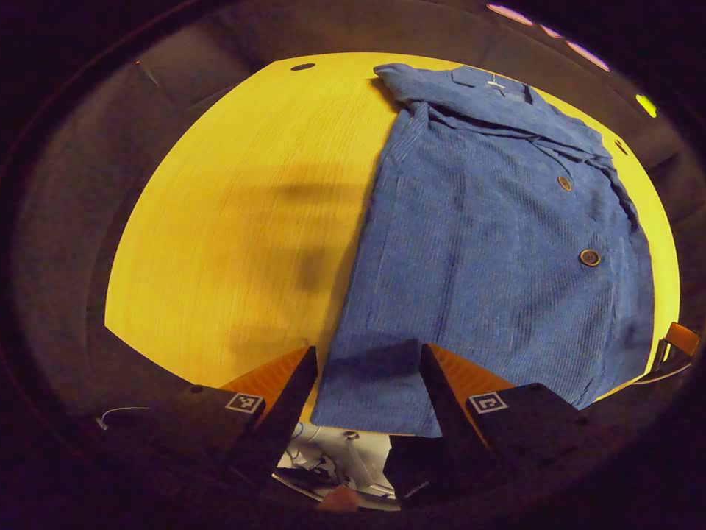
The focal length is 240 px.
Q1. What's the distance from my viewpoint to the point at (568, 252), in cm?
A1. Approx. 13.9cm.

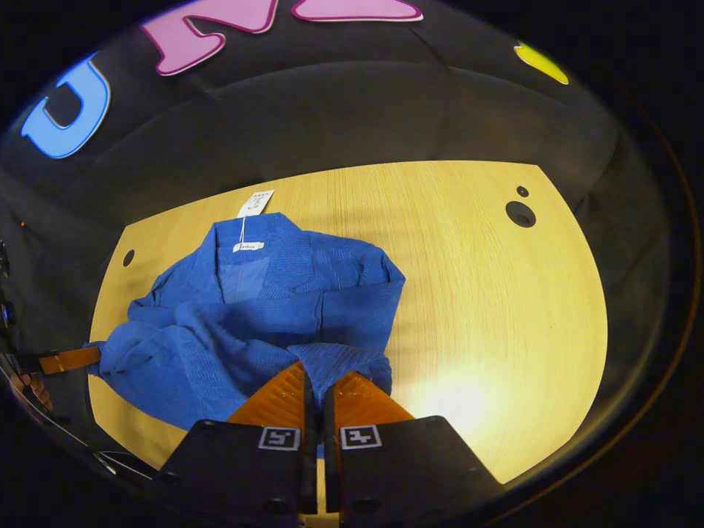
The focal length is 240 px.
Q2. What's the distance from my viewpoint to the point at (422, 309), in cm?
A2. Approx. 25.3cm.

